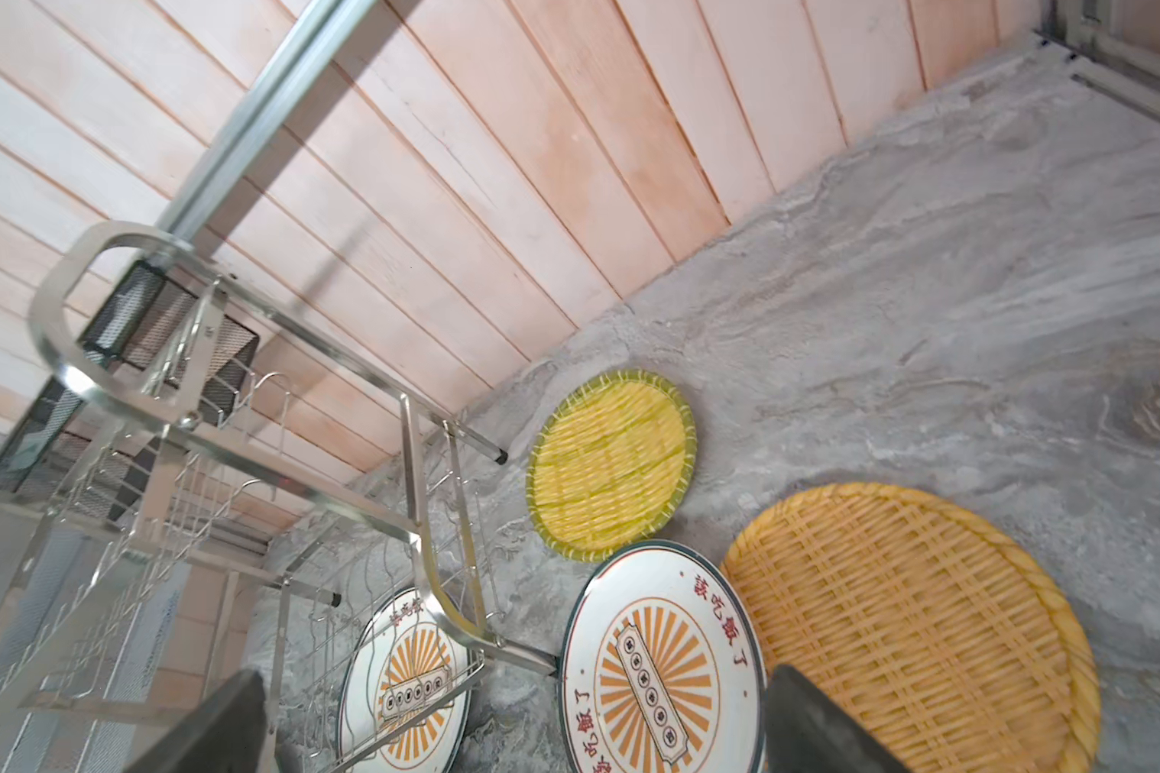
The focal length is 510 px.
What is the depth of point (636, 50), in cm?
44.3
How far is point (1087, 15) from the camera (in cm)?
40.1
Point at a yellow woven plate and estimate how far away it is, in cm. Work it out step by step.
Position in the image: (611, 462)
Edges: (528, 503), (693, 421)
Span in the image = √((693 − 528)² + (503 − 421)²) = 184 px
Real span ≈ 18.3 cm
Depth = focal length × real span ÷ span in the image = 510 × 18.3 ÷ 184 = 50.7 cm
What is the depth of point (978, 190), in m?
0.388
